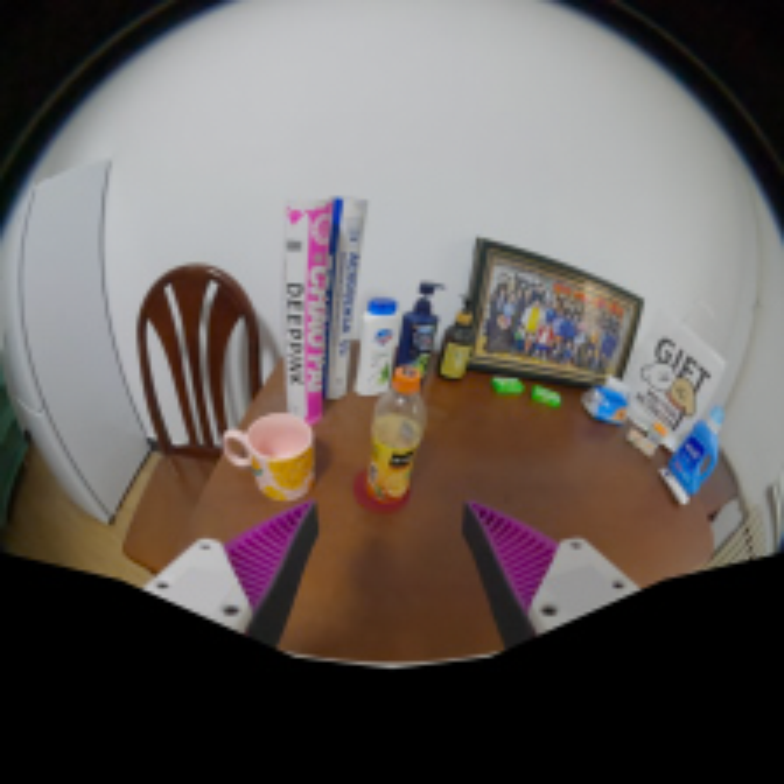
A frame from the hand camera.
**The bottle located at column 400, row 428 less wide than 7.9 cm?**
yep

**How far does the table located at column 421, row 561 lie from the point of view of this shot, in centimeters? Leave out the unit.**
36.8

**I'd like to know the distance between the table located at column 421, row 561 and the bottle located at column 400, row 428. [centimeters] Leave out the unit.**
19.4

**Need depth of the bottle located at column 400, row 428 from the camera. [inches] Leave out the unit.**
13.4

